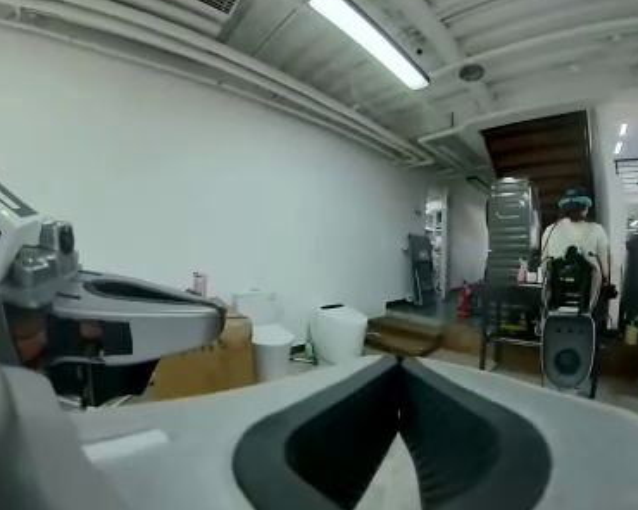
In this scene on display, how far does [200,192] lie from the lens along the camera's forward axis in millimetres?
2168

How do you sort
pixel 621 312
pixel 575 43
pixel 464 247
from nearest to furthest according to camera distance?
1. pixel 575 43
2. pixel 621 312
3. pixel 464 247

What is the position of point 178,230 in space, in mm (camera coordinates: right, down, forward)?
(-1126, -179, 2092)

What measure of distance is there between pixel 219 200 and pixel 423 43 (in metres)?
2.185

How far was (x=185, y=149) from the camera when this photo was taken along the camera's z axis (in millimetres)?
2059

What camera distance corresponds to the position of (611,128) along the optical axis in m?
1.323

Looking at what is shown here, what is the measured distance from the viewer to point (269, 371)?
1966mm

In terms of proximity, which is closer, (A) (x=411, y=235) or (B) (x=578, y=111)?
(B) (x=578, y=111)

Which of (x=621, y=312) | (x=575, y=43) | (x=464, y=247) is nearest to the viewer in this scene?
(x=575, y=43)

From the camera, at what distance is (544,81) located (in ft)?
5.240

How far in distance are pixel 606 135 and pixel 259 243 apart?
3625 millimetres

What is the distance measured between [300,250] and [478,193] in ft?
12.615

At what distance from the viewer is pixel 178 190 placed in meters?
2.067

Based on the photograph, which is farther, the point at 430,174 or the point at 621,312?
the point at 430,174

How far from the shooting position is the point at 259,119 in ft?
7.876

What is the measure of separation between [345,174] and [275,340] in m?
2.015

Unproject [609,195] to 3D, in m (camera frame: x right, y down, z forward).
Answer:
(2.686, -0.526, 1.427)

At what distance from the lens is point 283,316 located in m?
2.652

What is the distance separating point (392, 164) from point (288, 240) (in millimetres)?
2021

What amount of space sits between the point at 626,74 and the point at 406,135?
266.7cm

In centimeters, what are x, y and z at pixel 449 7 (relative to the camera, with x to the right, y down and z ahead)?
(79.9, -179.4, 123.4)

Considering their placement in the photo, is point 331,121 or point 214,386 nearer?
point 214,386

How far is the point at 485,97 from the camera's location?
198.0cm
